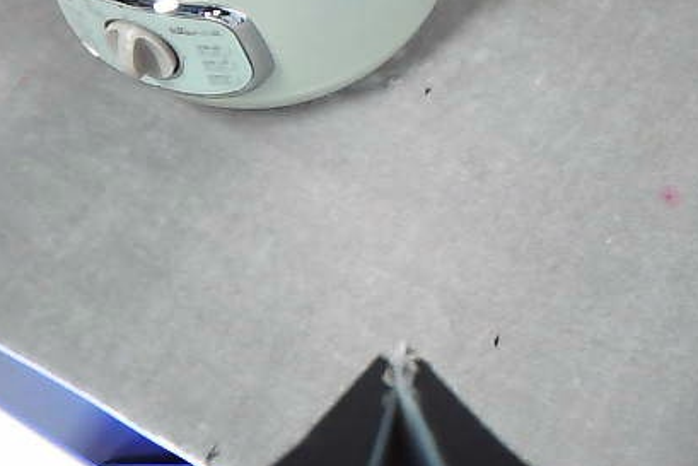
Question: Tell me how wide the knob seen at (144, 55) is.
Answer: 3.9 centimeters

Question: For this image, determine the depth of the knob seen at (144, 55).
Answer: 40.0 centimeters

